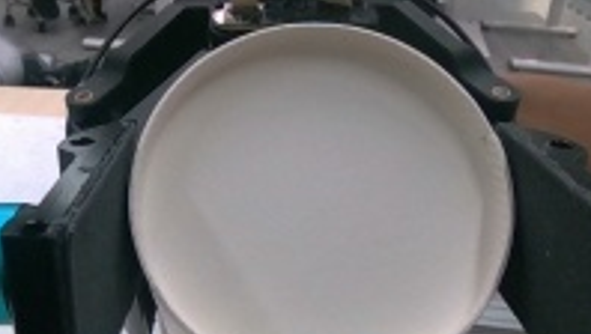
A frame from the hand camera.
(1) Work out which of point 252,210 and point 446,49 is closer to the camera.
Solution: Point 252,210
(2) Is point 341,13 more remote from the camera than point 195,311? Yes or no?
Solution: Yes
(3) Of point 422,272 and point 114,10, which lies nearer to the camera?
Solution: Point 422,272
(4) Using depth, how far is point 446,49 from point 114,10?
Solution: Around 3198 millimetres
